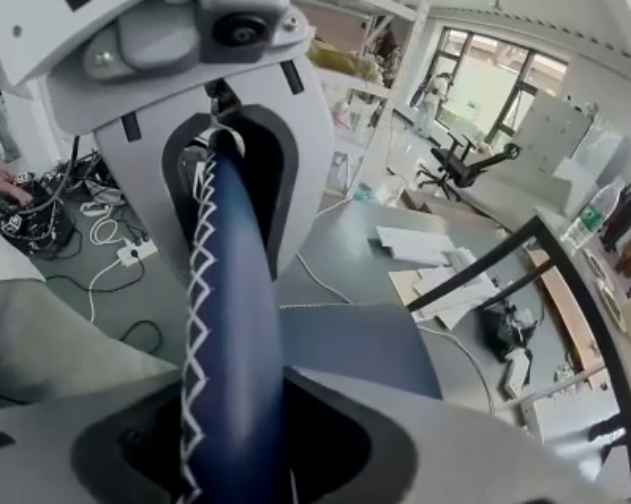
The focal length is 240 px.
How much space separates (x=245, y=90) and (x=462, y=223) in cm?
253.2

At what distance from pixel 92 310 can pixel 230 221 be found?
1.013 meters

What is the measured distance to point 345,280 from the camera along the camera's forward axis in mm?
1213

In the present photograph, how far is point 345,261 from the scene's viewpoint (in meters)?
1.299

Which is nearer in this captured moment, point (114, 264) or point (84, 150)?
point (114, 264)

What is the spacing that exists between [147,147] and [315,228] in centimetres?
133.0

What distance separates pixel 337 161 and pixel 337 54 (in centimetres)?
69.8

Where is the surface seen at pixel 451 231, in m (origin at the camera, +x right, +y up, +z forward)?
(1.082, 0.156, 1.882)

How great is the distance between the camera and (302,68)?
8.5 centimetres

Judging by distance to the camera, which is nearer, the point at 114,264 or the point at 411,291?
the point at 114,264

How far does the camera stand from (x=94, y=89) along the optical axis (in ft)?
0.161

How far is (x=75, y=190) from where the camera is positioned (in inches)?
34.61

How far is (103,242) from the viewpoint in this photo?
0.823 metres

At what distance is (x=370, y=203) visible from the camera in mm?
1765

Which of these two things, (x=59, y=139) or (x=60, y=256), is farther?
(x=59, y=139)

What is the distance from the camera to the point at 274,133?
96 millimetres

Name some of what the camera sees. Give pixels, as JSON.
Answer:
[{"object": "backrest", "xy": [234, 376]}]

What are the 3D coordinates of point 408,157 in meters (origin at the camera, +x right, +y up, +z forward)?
(1.493, 1.440, 3.652)
